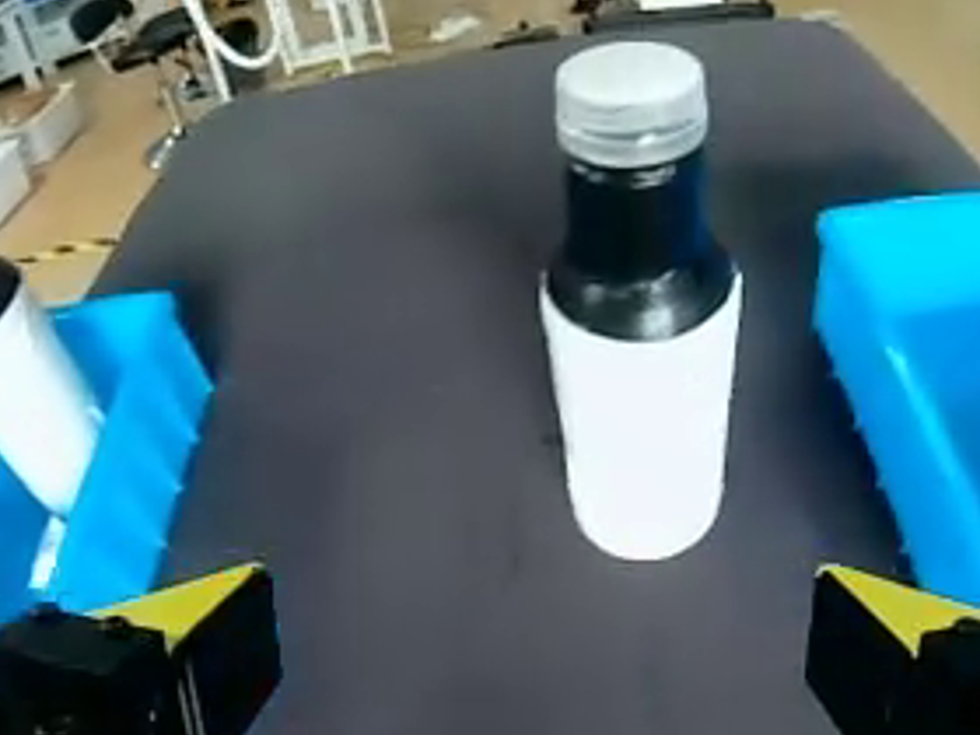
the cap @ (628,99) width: 38 mm.
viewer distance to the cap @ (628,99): 179 mm.
